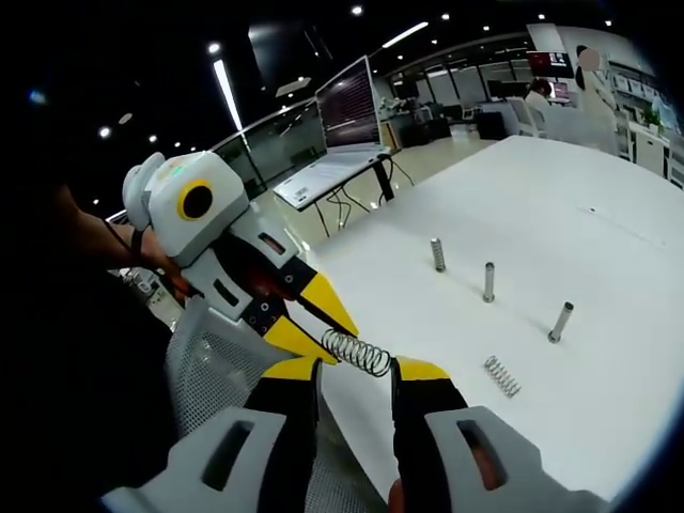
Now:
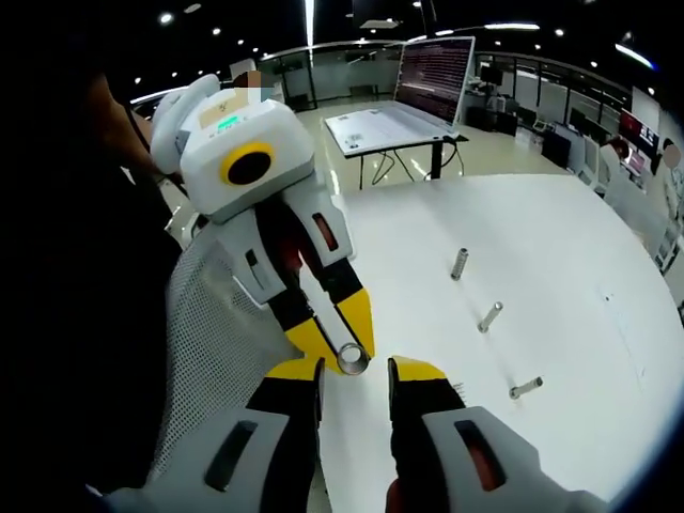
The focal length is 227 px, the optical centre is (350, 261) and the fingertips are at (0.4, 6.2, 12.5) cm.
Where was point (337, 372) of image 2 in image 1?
[332, 364]
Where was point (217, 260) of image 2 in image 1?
[208, 334]
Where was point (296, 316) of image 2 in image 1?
[269, 319]
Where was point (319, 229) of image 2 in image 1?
[266, 243]
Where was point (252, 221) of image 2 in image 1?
[213, 257]
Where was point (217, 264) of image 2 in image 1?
[210, 339]
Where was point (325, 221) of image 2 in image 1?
[270, 237]
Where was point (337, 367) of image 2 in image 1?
[332, 359]
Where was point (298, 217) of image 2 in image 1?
[247, 241]
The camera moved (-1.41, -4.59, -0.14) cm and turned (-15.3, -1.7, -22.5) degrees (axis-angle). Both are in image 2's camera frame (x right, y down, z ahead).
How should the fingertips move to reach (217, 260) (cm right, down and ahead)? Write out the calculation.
Same point in image 1: (208, 334)
Lens distortion: large, but it mostly cancels out here
With the camera's turn undone = (208, 334) rotated by (15.3, 1.7, 22.5) degrees = (214, 216)
Shift in y = 216 − 260 = -44 px
Pixels from centre = 216 − 261 = -45 px
Depth = (focal length × move down − pixels from centre × move ahead) ÷ shift = (227 × (-4.59) − (-45) × (-0.14)) ÷ (-44) = (-1041.93 − 6.3) ÷ (-44) = -1048.23 ÷ (-44) = 23.8 cm
Right of the camera ≈ -16.0 cm
Down from the camera ≈ -0.1 cm
From the fingertips = (right, down, depth) − fingertips = (-16.0, -0.1, 23.8) − (0.4, 6.2, 12.5) = (-16.4, -6.3, 11.3) cm
Between the fingers? no
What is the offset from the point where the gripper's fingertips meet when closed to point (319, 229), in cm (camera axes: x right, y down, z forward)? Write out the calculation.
Same point in image 1: (266, 243)
Lens distortion: small
With the camera's turn undone = (266, 243) rotated by (15.3, 1.7, 22.5) degrees = (294, 149)
Shift in y = 149 − 229 = -80 px
Pixels from centre = 149 − 261 = -112 px
Depth = (focal length × move down − pixels from centre × move ahead) ÷ shift = (227 × (-4.59) − (-112) × (-0.14)) ÷ (-80) = (-1041.93 − 15.68) ÷ (-80) = -1057.61 ÷ (-80) = 13.2 cm
Right of the camera = (x − centre x) × depth ÷ focal length = (319 − 350) × 13.2 ÷ 227 = -1.8 cm
Down from the camera = (y − centre y) × depth ÷ focal length = (229 − 261) × 13.2 ÷ 227 = -1.9 cm
From the fingertips = (right, down, depth) − fingertips = (-1.8, -1.9, 13.2) − (0.4, 6.2, 12.5) = (-2.2, -8.1, 0.7) cm
Between the fingers? no
